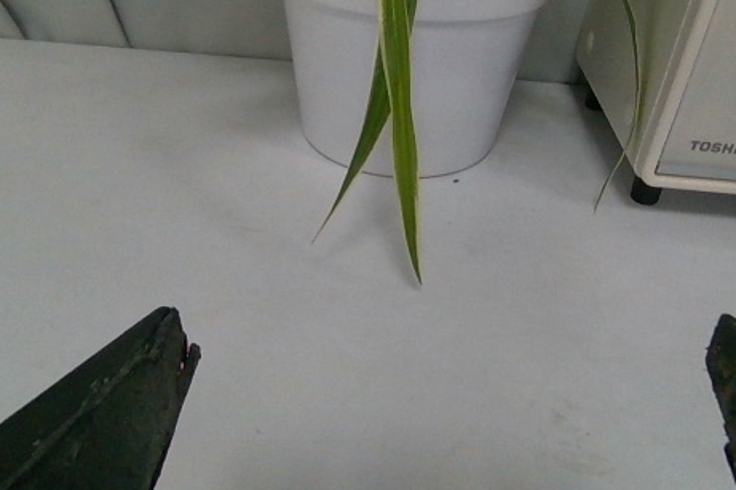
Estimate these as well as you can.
> Do you need to move left to be aligned with the oven at (698, 13)?
A. No
B. Yes
A.
> Along the approach direction, how far must the gripper still advance to reach the oven at (698, 13)?
A. 9.5 inches
B. 24.2 inches
C. 15.2 inches
A.
